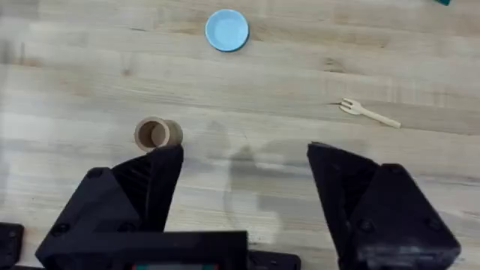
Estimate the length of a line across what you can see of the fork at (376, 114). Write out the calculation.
Actual size ≈ 11.6 cm
Edge pixels: (339, 102), (399, 123)
Size in the image = sqrt((399 - 339)^2 + (123 - 102)^2) = 64 px
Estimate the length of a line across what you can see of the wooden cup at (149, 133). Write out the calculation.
Actual size ≈ 7.6 cm
Edge pixels: (134, 138), (179, 126)
Size in the image = sqrt((179 - 134)^2 + (138 - 126)^2) = 47 px
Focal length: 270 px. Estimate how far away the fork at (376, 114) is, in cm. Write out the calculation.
Depth = focal length * actual size / size in the image = 270 * 11.6 / 64 = 48.9 cm
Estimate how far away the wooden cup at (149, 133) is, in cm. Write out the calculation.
Depth = focal length * actual size / size in the image = 270 * 7.6 / 47 = 43.7 cm
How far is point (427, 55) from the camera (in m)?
0.509
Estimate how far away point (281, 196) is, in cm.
49.2
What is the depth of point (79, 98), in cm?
50.7
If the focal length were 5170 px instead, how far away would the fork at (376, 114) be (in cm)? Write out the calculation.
Depth = focal length * actual size / size in the image = 5170 * 11.6 / 64 = 937.1 cm
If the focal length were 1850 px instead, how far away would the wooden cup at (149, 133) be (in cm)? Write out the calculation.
Depth = focal length * actual size / size in the image = 1850 * 7.6 / 47 = 299.1 cm
